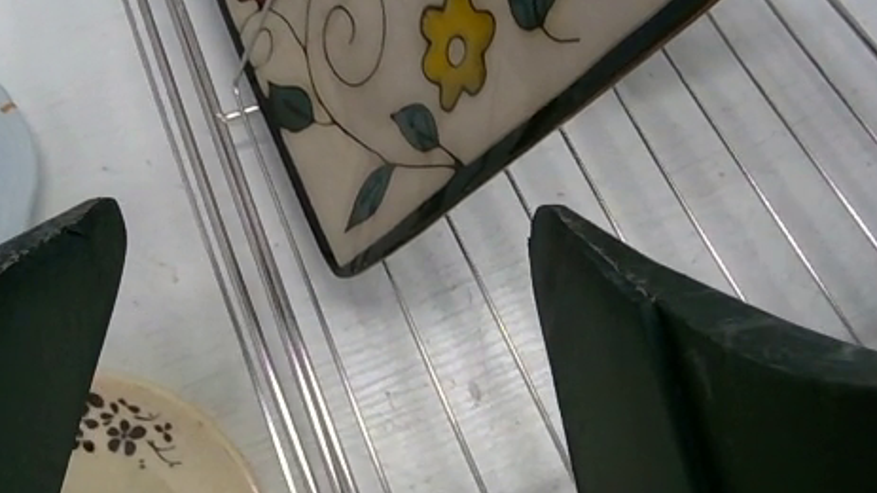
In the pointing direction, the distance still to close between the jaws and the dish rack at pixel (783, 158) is twelve centimetres.
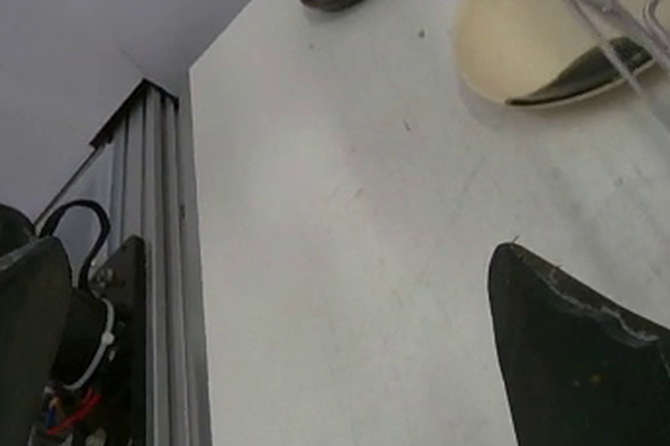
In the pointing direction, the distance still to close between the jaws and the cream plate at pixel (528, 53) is nineteen centimetres.
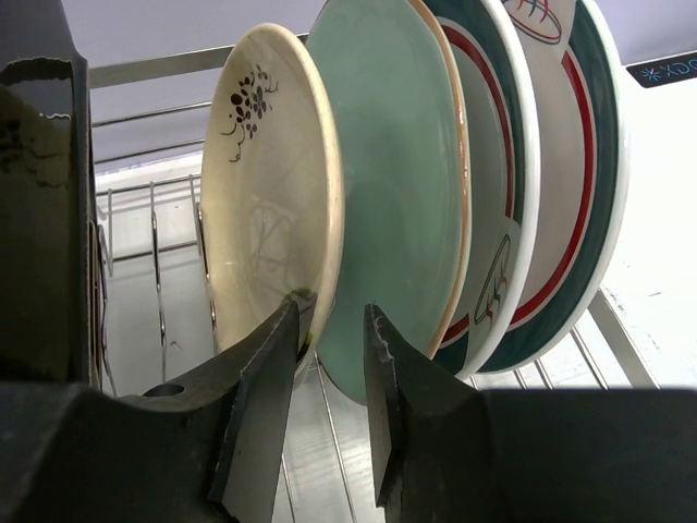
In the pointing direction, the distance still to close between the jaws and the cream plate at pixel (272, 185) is seven centimetres.
